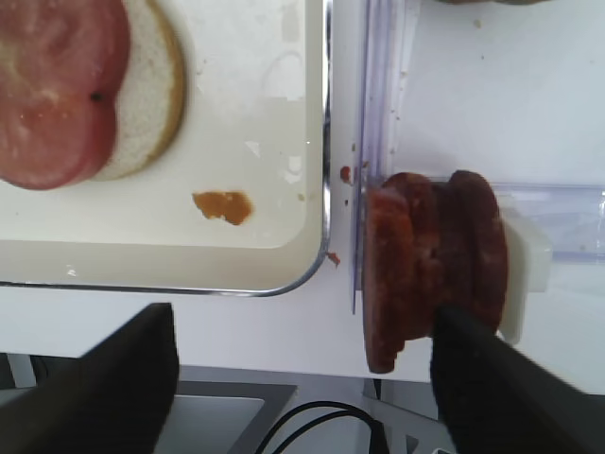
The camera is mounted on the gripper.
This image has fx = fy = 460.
how far away is the tray at pixel (135,232) from the camera in this shot
A rough figure will do.
21cm.

Give me the side offset to the tray at pixel (135,232), measured from the fingertips. A rough figure will do.
8cm to the left.

